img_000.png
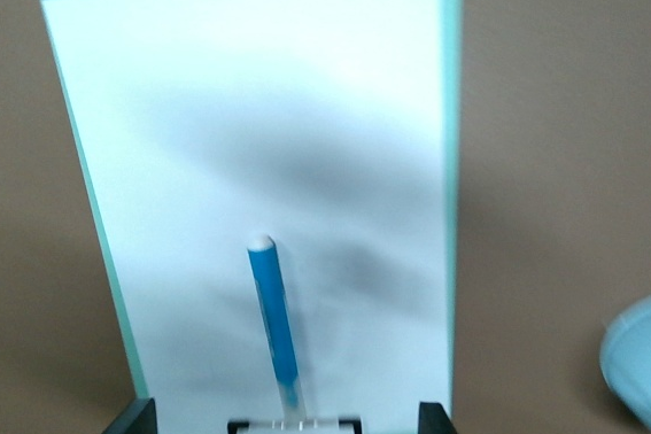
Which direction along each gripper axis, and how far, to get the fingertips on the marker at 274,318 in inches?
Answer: Left by 0.7 inches; up by 0.2 inches; forward by 4.5 inches.
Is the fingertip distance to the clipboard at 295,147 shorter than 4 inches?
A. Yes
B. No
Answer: B.
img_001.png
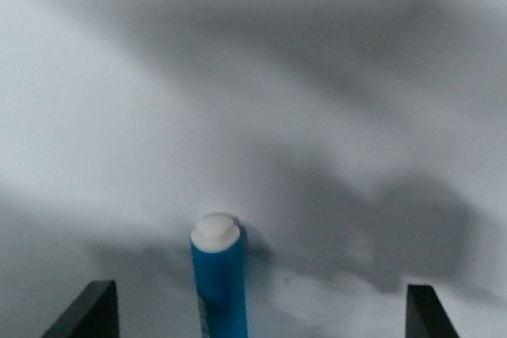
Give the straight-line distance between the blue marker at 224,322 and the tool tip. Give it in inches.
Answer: 0.6 inches.
